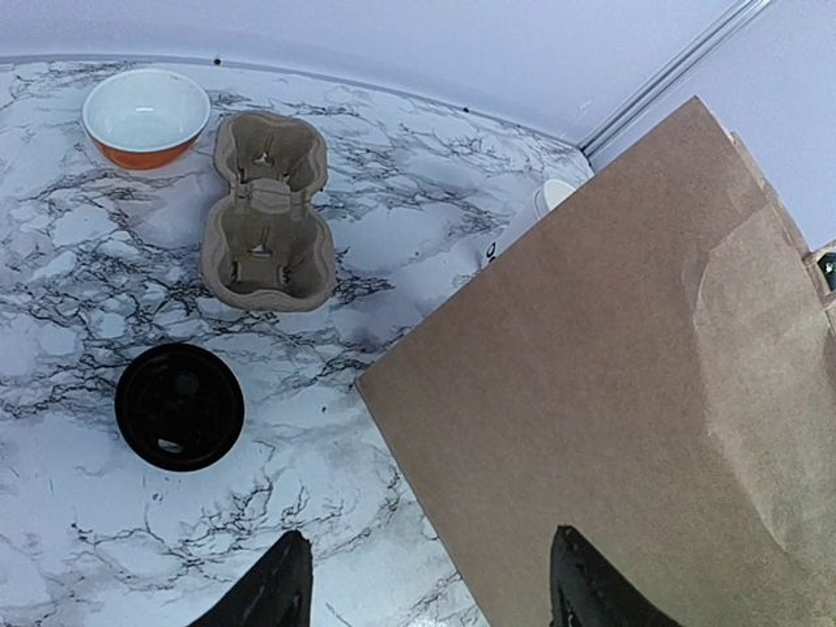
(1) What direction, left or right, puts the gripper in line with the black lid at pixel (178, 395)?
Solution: left
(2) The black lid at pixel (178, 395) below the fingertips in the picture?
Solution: no
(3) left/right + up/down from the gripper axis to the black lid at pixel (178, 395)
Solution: 17.5 centimetres to the left, 7.3 centimetres down
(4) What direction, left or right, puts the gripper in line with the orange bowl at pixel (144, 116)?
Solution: left
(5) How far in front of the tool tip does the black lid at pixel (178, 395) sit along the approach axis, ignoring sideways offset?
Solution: 16.4 centimetres
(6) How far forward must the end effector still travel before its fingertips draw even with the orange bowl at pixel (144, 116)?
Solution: 31.4 centimetres
